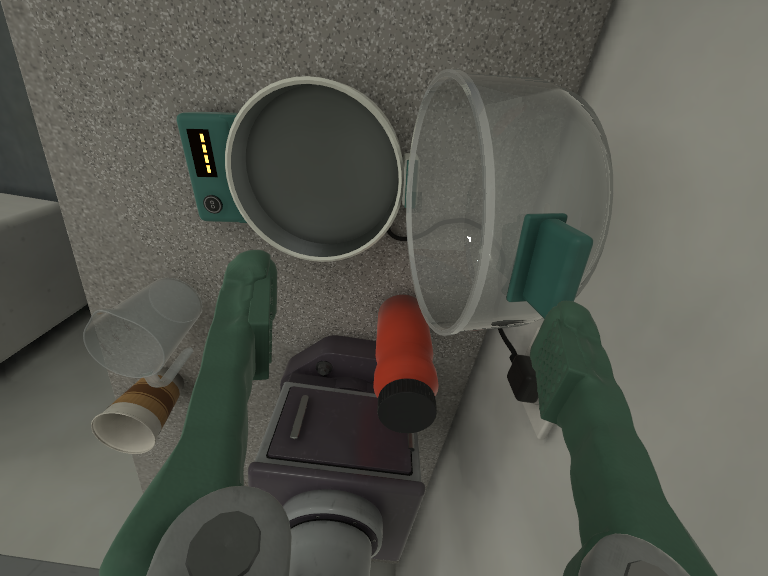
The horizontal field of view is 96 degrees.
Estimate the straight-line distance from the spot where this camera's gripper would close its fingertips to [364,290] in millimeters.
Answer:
380

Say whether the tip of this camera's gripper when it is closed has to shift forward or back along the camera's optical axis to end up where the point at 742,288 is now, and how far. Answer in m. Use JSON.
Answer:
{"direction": "forward", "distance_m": 0.056}

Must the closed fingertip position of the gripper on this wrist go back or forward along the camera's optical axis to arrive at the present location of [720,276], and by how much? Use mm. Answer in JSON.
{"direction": "forward", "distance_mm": 68}

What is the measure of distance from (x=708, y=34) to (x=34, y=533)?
150.7 centimetres

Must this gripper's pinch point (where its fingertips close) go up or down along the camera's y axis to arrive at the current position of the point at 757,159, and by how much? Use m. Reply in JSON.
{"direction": "up", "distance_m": 0.079}

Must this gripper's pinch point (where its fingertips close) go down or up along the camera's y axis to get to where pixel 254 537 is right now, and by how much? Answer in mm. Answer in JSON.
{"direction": "down", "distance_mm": 28}

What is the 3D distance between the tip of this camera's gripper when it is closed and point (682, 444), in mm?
207

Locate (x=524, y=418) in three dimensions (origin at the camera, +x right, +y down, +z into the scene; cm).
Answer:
(16.1, 15.0, 39.7)

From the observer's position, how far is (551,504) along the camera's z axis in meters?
0.325

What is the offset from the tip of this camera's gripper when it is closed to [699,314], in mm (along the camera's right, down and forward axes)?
(183, 9, 77)

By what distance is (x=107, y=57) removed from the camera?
0.379m

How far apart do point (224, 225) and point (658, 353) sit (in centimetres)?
48.4

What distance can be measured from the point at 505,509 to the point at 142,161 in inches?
24.03

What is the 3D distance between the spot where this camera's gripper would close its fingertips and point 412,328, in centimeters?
30.4

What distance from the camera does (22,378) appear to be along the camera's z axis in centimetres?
126.0

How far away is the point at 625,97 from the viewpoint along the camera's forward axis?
1.020ft

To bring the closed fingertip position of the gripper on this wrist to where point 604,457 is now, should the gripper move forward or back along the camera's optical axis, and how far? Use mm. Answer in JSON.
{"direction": "back", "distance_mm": 58}

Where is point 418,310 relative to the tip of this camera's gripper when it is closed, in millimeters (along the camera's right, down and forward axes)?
(38, 24, 346)

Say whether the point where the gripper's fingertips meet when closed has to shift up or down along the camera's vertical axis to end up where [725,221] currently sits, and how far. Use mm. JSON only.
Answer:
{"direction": "up", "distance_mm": 47}

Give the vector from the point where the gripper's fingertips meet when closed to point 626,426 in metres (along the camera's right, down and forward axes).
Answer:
(0.050, 0.027, -0.049)
